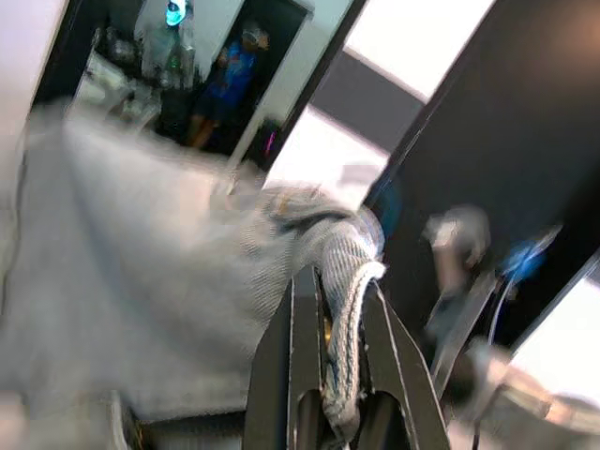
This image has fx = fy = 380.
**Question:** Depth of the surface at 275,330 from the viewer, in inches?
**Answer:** approximately 3.0 in

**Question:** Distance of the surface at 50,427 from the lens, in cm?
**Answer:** approximately 12.6 cm

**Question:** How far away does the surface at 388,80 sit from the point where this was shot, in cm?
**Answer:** approximately 111.3 cm

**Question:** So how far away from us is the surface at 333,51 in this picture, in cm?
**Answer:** approximately 109.5 cm

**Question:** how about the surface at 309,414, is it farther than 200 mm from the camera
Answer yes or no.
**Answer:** no

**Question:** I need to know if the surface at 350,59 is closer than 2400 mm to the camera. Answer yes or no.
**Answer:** yes

